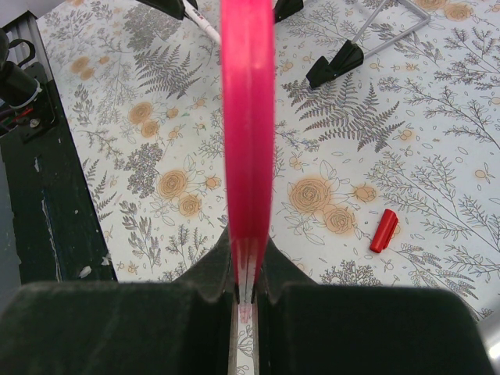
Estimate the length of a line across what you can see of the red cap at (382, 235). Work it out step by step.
True size ≈ 4.2 cm
Opposite edges: (376, 251), (393, 212)
Size in the image = √((393 - 376)² + (251 - 212)²) = 43 px
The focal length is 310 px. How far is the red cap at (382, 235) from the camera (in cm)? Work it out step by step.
Depth = focal length × true size / size in the image = 310 × 4.2 / 43 = 30.3 cm
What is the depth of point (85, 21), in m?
0.622
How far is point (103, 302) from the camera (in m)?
0.033
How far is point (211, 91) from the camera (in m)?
0.435
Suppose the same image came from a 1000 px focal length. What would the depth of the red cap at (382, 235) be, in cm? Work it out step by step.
Depth = focal length × true size / size in the image = 1000 × 4.2 / 43 = 97.7 cm
